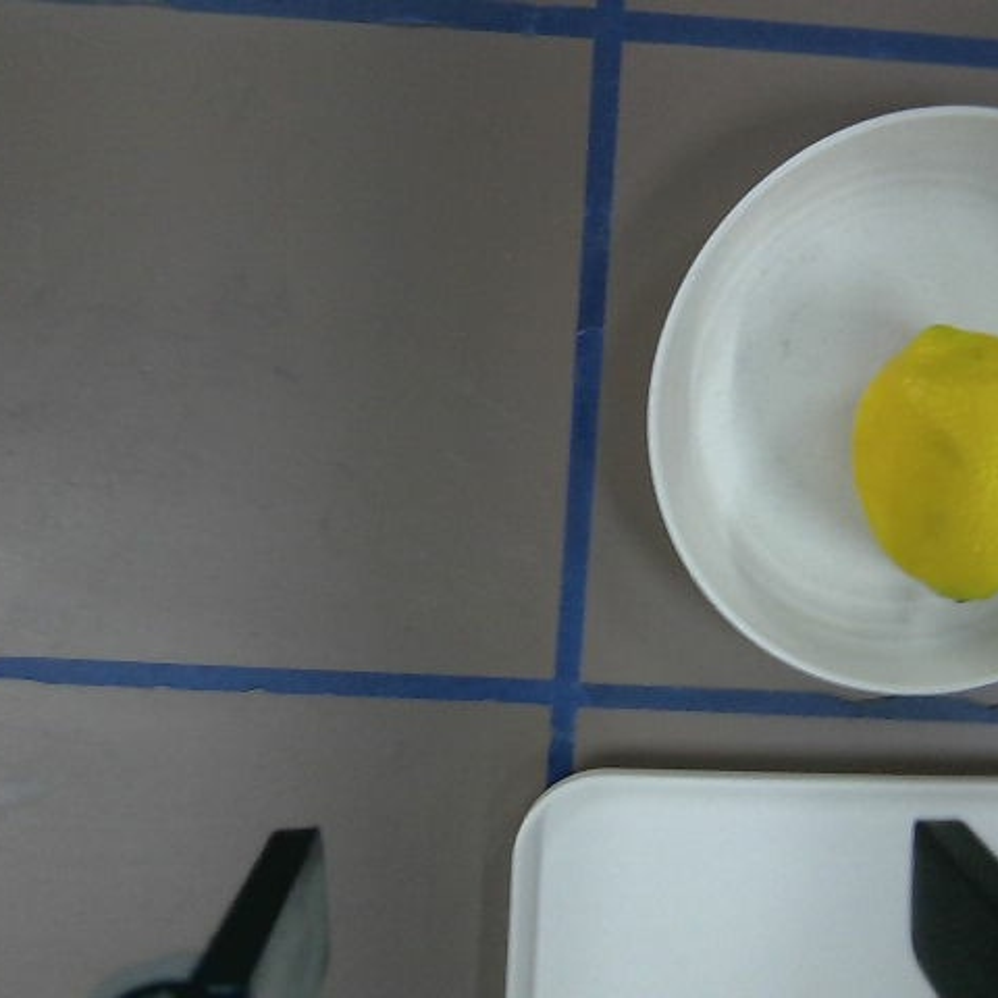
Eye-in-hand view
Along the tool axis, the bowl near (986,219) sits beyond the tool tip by 0.19 m.
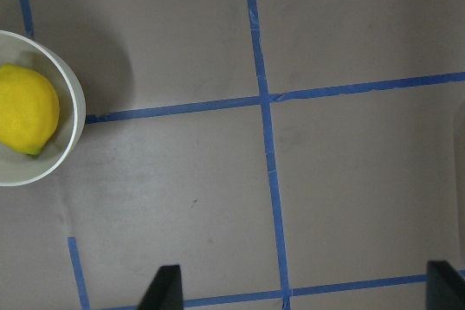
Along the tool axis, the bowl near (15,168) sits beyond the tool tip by 0.26 m.
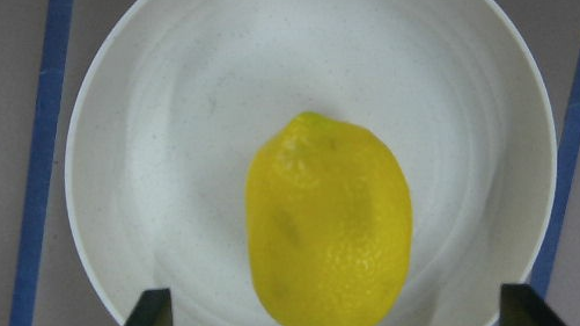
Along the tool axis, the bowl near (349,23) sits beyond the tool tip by 0.08 m.
